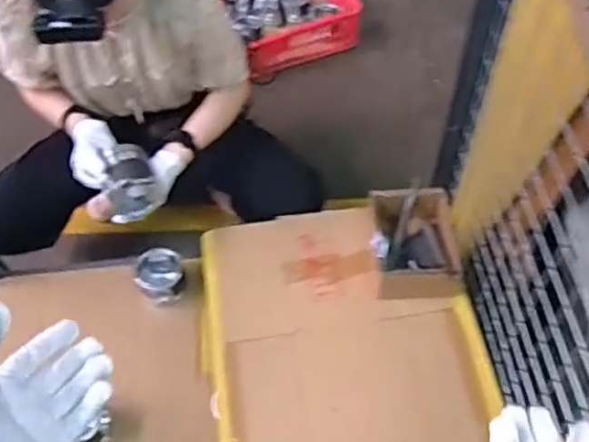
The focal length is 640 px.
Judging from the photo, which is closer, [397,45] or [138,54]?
[138,54]

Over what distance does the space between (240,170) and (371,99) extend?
717 mm

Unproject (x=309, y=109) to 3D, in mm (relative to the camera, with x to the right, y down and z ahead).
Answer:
(47, -349, 2012)

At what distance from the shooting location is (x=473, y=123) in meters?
1.146

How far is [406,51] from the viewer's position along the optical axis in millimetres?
2076

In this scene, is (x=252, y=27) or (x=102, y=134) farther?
(x=252, y=27)

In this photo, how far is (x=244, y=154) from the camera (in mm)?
1482

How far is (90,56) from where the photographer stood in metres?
1.242

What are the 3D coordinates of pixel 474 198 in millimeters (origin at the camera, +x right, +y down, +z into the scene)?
(335, -43, 1194)

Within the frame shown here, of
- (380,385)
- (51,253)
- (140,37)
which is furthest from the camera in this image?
(51,253)

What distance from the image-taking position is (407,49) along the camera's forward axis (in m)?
2.080

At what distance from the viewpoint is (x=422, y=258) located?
4.093 ft

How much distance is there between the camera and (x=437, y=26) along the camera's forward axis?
84.69 inches

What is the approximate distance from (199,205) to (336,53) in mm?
678

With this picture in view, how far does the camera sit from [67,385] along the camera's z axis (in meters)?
0.560

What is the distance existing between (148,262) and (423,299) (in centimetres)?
56.5

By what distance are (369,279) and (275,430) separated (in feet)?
1.128

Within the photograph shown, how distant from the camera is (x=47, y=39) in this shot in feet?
3.099

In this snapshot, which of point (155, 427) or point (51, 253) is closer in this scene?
point (155, 427)

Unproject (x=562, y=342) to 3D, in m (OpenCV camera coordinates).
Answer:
(0.366, 0.166, 0.874)

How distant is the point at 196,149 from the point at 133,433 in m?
0.564

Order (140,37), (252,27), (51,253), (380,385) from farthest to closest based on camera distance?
(252,27)
(51,253)
(140,37)
(380,385)

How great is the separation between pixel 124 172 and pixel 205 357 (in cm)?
39.8
